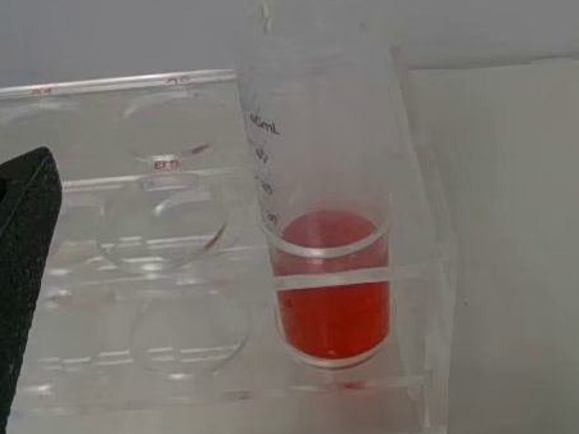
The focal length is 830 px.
How far is the point at (452, 317) from me, looking through this camera?
[A] 55.5 cm [B] 13.8 cm [C] 27.6 cm
Answer:
C
How far apart are the point at (325, 242) and the point at (533, 335) in real space, point to point?
[A] 35.8 cm [B] 12.3 cm [C] 20.9 cm
Answer:
B
Determine whether the point at (533, 335) is positioned at a distance of less than 60 cm from the camera.
[A] No [B] Yes
Answer:
B
